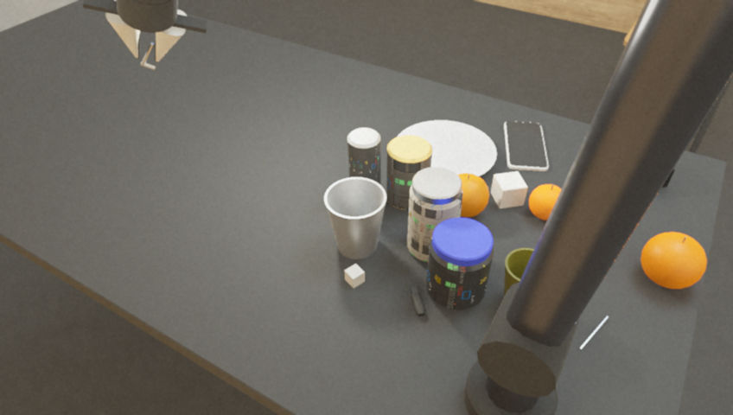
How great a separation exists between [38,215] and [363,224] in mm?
583

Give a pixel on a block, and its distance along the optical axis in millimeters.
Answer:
(354,276), 787 millimeters

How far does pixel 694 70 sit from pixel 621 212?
0.115 metres

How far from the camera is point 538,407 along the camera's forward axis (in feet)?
2.034

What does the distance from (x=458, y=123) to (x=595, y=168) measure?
2.347 ft

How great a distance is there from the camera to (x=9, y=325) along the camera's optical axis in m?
1.771

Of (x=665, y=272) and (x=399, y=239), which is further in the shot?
(x=399, y=239)

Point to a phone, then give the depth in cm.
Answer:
(525, 146), 103.6 cm

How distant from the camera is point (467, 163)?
3.300 feet

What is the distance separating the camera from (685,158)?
3.323 ft

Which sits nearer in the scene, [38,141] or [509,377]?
[509,377]

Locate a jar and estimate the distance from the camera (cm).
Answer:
(431,206), 75.2 cm

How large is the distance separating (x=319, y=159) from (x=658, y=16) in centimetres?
77.0

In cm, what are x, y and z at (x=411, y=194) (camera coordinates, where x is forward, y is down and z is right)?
(77.3, -1.8, 6.5)

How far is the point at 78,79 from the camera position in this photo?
4.181 feet

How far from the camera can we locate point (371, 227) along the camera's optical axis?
0.789 meters

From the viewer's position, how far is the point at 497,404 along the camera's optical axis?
619 millimetres

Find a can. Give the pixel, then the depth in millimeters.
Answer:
(364, 154), 845 millimeters

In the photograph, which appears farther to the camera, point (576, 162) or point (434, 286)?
point (434, 286)

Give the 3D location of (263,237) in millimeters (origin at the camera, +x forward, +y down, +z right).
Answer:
(879, 49, -169)

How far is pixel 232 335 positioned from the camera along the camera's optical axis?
74.0 centimetres
